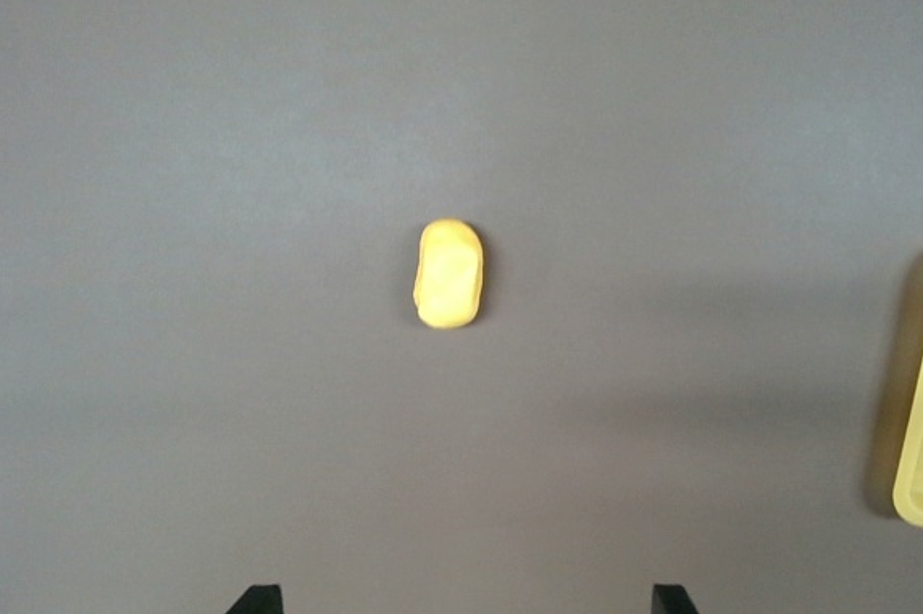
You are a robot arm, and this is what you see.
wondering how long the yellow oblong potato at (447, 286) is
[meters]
0.090 m.
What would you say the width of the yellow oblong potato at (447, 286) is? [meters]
0.054 m.
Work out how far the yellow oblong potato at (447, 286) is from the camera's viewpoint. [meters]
0.517 m.
